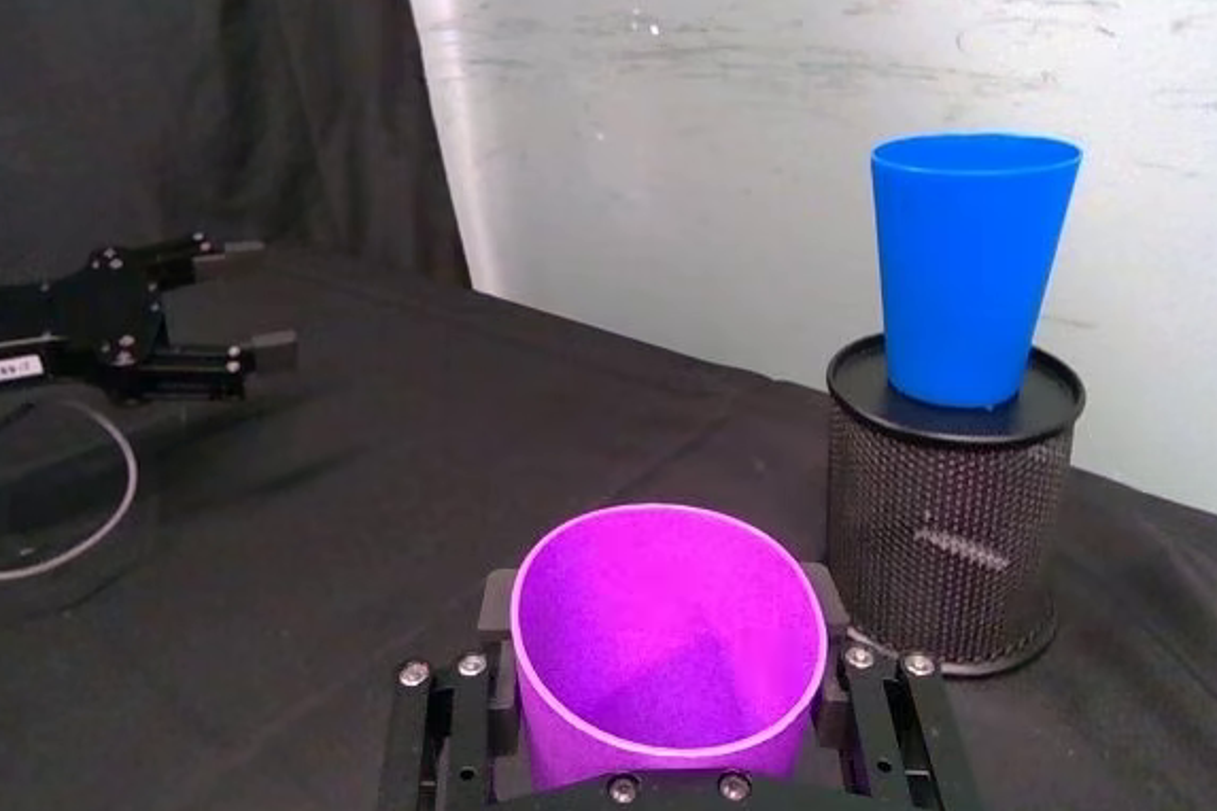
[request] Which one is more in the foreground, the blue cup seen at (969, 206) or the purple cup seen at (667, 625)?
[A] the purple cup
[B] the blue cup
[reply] A
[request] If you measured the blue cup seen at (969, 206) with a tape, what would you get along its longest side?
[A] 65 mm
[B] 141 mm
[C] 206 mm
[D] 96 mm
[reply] D
